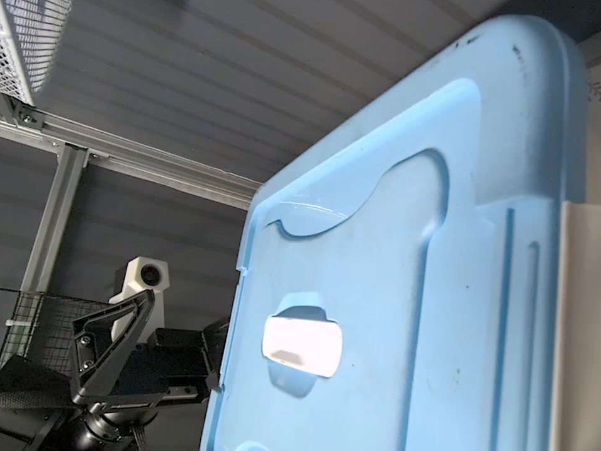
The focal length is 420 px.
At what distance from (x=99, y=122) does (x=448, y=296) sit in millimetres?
742

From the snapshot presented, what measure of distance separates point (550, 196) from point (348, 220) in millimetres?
122

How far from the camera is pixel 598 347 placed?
0.098 m

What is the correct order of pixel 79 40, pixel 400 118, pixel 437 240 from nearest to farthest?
pixel 437 240 < pixel 400 118 < pixel 79 40

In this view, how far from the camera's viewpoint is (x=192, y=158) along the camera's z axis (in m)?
0.837

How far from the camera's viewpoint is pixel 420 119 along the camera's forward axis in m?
0.179

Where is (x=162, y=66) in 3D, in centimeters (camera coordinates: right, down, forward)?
(-15.1, -17.3, 55.5)

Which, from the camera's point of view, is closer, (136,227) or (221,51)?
(221,51)

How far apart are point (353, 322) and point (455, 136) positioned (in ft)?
0.291

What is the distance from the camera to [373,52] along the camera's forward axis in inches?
16.86

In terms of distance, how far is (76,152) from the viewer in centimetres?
79.9

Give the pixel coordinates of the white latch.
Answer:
[303,346]

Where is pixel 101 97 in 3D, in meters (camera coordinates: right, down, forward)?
(-0.263, -0.164, 0.674)

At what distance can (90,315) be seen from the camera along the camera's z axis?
1.264 feet

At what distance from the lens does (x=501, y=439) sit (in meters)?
0.101

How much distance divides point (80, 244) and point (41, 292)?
8.9cm

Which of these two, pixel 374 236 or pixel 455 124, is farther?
pixel 374 236

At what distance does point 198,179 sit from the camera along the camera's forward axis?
865 mm
